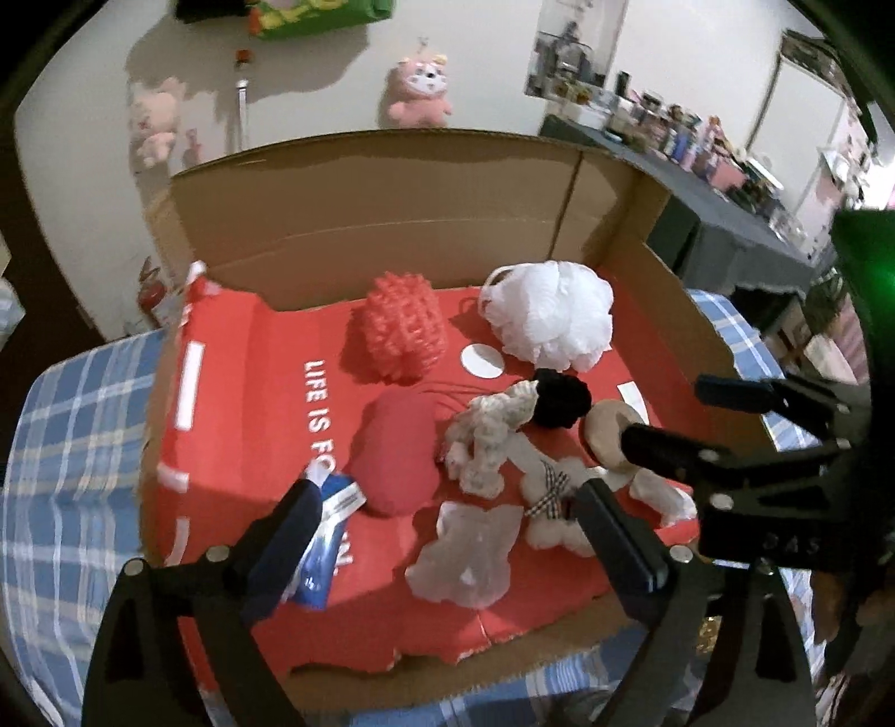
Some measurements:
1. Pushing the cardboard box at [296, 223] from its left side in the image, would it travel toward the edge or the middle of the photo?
the middle
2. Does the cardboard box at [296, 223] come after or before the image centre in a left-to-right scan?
before
